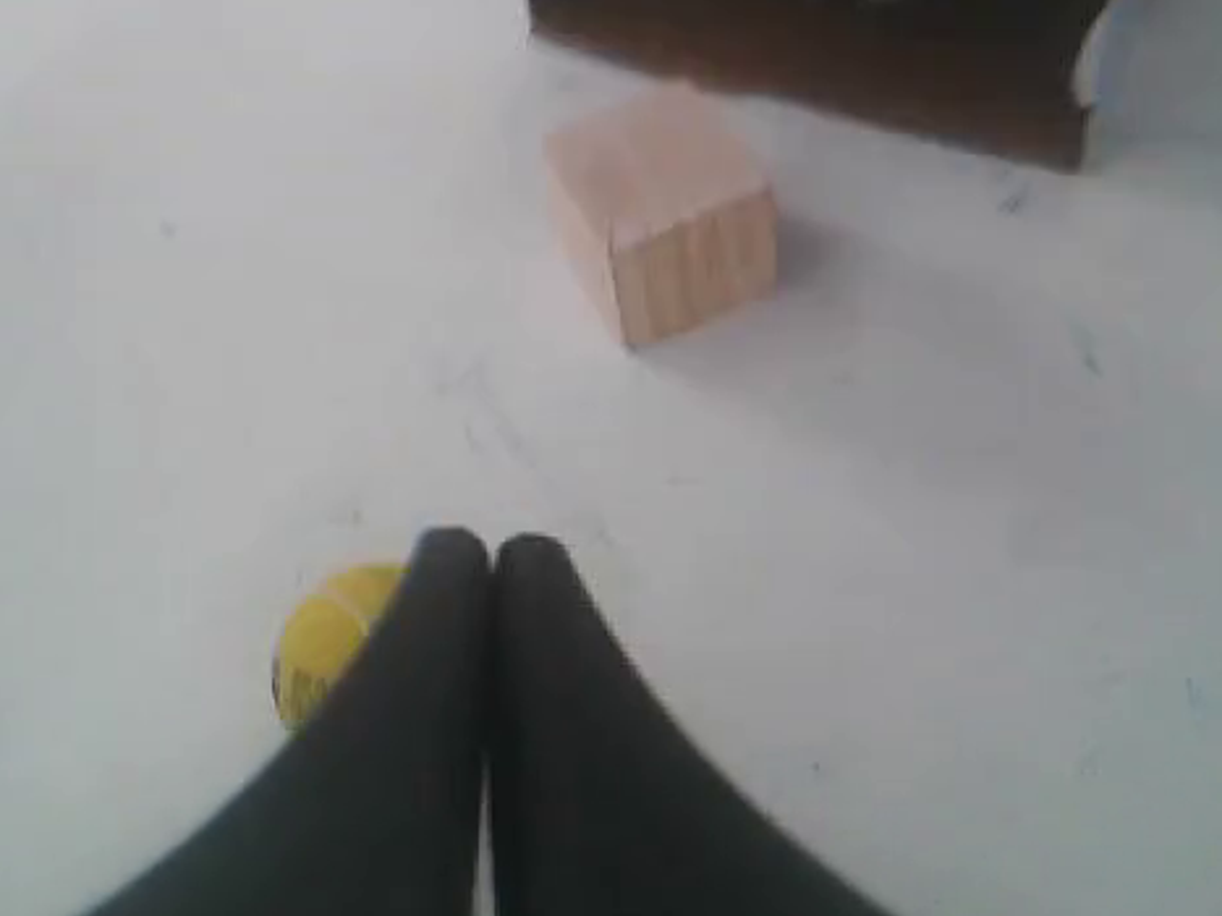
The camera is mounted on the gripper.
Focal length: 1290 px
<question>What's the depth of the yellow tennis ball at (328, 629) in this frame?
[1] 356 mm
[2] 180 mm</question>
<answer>[1] 356 mm</answer>
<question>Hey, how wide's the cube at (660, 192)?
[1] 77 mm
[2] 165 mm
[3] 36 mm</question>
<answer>[1] 77 mm</answer>
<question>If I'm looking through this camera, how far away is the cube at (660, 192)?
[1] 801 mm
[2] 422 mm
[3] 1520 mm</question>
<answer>[2] 422 mm</answer>
